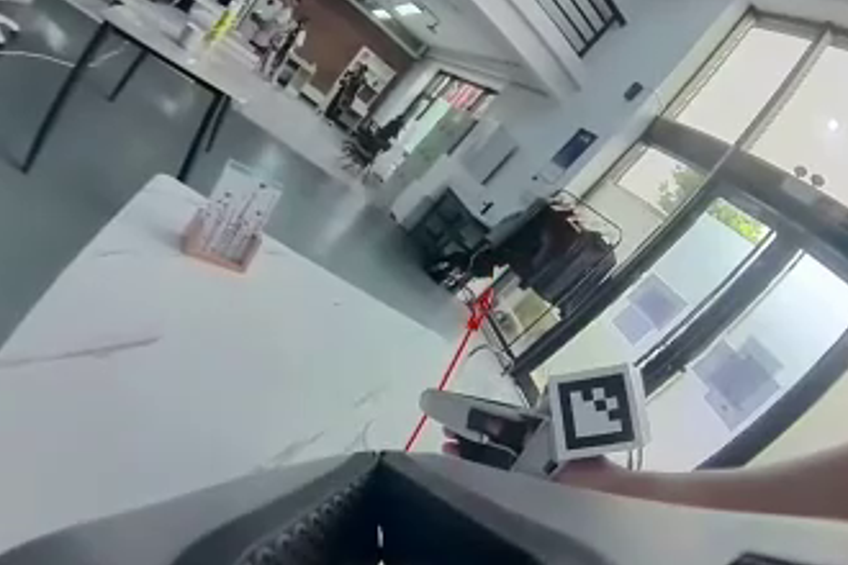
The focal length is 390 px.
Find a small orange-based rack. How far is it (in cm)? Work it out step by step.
Pixel: (224, 219)
Endpoints: (204, 203), (264, 227)
Apparent span = sqrt((264 - 204)^2 + (227 - 203)^2) = 65 px
Actual span ≈ 9.2 cm
Depth = focal length * actual span / apparent span = 390 * 9.2 / 65 = 55.2 cm
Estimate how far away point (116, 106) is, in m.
2.195
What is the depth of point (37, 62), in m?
1.860
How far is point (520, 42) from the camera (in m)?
3.604
